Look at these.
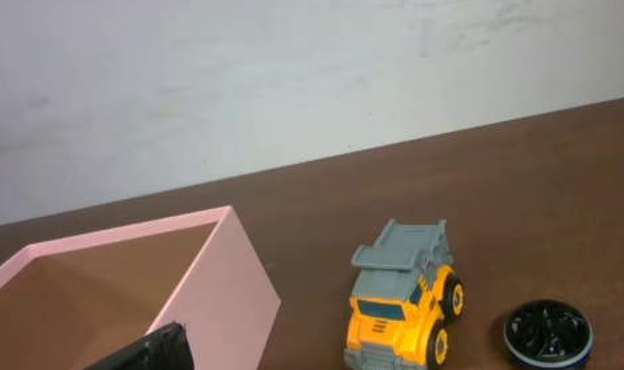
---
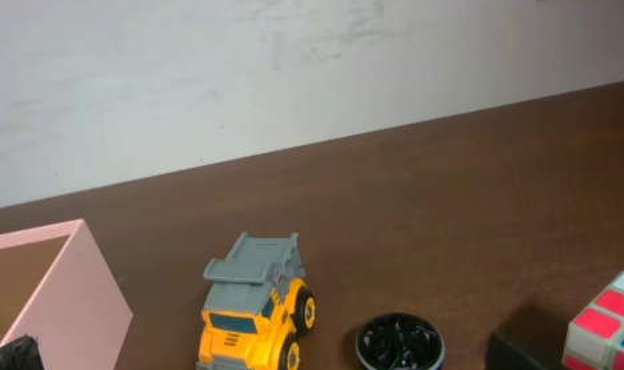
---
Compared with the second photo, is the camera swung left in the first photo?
Yes
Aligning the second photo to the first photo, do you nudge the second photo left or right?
Right
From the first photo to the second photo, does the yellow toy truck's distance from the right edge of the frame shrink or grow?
Grow
